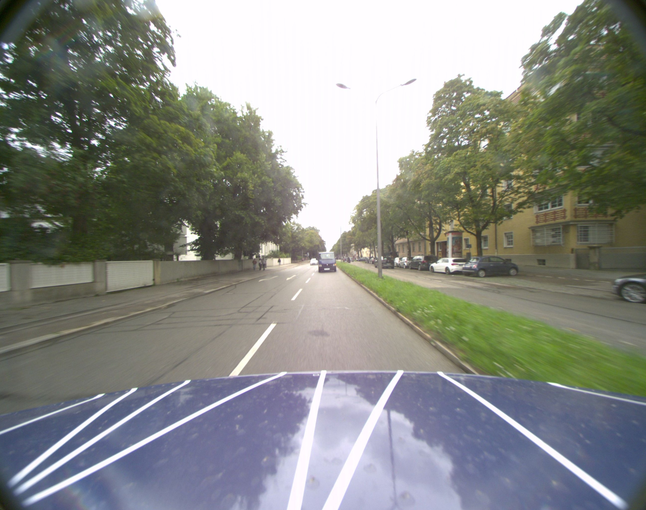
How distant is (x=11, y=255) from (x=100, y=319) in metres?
3.93

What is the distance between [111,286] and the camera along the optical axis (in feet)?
35.9

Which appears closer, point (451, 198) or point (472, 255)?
point (451, 198)

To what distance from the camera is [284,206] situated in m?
21.5

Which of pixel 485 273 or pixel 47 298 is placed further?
pixel 485 273

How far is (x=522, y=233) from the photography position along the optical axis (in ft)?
74.9

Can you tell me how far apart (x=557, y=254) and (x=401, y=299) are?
2196cm

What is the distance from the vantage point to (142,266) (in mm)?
12809

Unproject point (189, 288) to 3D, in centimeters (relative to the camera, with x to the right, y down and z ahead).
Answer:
(-804, 185, 1351)

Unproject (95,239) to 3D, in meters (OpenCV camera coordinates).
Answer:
(-10.09, -0.77, 9.98)

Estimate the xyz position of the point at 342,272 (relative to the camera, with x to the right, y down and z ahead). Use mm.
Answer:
(1798, 1535, 22752)

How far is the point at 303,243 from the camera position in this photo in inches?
2886

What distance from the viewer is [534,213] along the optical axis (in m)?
21.4

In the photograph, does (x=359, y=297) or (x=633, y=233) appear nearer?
(x=359, y=297)

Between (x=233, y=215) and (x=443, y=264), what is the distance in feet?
58.2

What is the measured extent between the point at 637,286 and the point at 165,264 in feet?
69.6

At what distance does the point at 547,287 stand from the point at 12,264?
22.3 metres

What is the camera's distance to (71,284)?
923cm

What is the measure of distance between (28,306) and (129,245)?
709 cm

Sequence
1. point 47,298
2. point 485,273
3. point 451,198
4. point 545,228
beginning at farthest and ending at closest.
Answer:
point 545,228
point 451,198
point 485,273
point 47,298

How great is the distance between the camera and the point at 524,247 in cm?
2258

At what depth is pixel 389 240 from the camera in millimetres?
43681

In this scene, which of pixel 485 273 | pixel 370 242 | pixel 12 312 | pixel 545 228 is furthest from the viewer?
pixel 370 242
